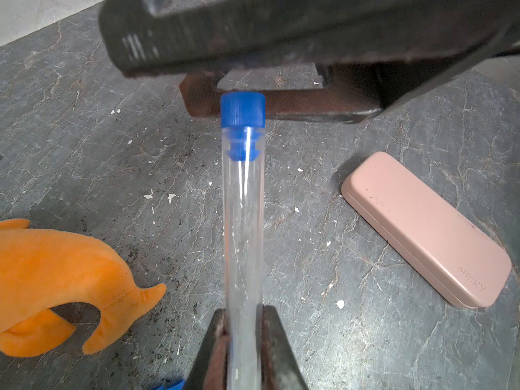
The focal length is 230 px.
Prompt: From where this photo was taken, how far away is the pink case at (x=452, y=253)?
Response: 22cm

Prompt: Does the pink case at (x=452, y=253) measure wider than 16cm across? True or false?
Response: false

